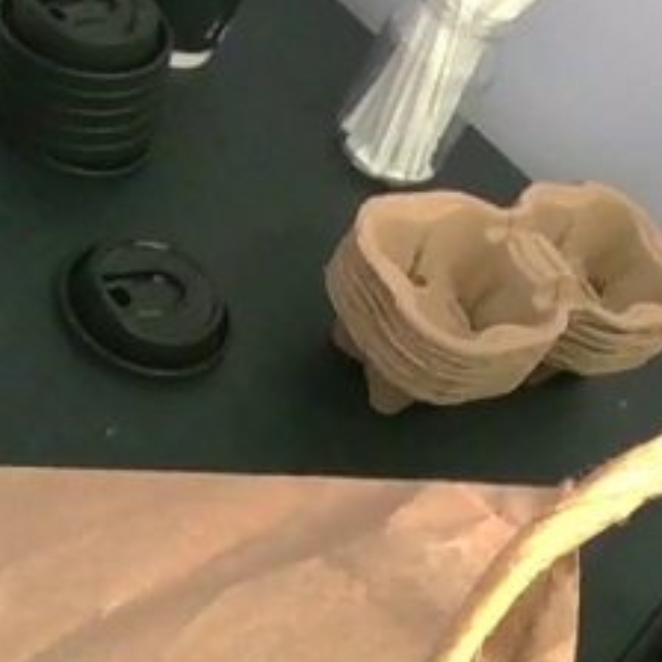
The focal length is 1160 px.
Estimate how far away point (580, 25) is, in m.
0.797
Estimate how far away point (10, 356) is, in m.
0.533
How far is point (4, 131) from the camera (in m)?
0.605
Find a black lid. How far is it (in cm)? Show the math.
Pixel: (140, 302)
Opposite edges: (60, 308), (226, 308)
Span in the image = 226 - 60 = 166 px
Actual span: about 8.0 cm
Depth = focal length * actual span / span in the image = 1160 * 8.0 / 166 = 55.9 cm
